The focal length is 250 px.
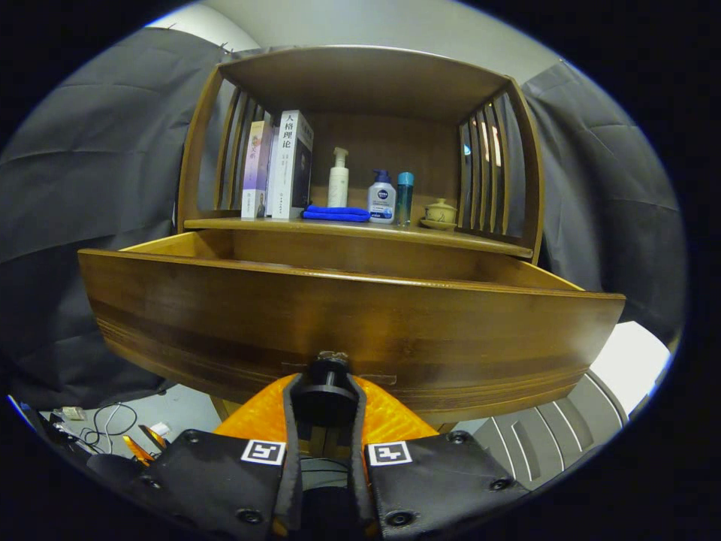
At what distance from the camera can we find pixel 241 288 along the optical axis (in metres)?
0.130

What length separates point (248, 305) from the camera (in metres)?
0.133

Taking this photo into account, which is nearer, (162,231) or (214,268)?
(214,268)

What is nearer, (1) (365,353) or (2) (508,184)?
(1) (365,353)

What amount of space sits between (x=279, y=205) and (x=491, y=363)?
1.419 feet

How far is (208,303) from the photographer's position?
132mm

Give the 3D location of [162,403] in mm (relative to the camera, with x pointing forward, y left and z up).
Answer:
(612, 797, -633)

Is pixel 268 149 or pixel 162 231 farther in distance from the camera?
pixel 162 231

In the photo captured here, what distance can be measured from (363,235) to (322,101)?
49.9 centimetres

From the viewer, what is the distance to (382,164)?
1.979 ft

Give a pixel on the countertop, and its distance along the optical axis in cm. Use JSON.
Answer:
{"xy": [363, 231], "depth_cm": 30.3}

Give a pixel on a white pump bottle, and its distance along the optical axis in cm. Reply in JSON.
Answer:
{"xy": [339, 177], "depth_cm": 51.3}

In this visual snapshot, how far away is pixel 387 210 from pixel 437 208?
11.6 centimetres

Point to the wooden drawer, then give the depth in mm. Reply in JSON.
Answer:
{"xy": [356, 324], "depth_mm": 136}

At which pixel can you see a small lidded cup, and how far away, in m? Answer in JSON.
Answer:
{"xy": [440, 212], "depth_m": 0.527}

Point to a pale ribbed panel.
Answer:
(558, 427)

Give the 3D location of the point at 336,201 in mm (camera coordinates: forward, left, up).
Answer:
(522, 49, 174)

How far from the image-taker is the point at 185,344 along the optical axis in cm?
13.9

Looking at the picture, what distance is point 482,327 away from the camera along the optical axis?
13.9 centimetres

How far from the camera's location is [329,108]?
0.532m

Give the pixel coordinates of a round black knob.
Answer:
[326,391]

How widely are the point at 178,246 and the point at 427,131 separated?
2.234ft

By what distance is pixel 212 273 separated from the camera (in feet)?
0.418
